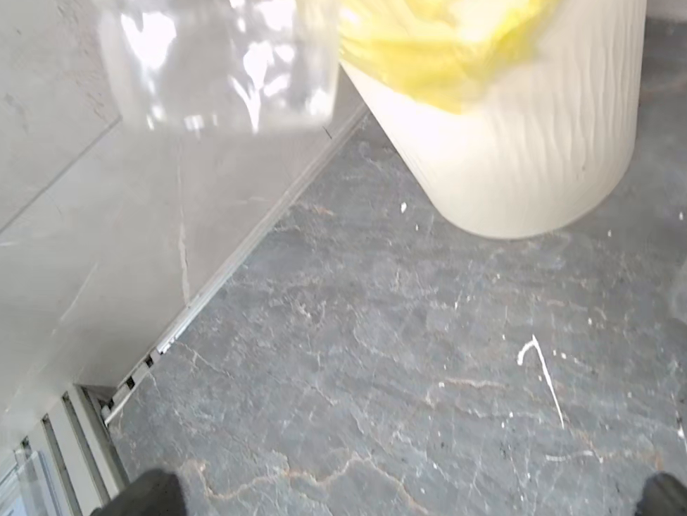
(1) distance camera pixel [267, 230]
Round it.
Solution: Roughly 0.61 metres from the viewpoint.
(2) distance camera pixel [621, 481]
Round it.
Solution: Roughly 0.31 metres from the viewpoint.
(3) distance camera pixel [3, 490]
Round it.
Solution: Roughly 0.60 metres from the viewpoint.
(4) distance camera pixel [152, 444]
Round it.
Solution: Roughly 0.53 metres from the viewpoint.
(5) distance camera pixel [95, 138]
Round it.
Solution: Roughly 0.54 metres from the viewpoint.
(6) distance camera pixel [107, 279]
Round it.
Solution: Roughly 0.61 metres from the viewpoint.
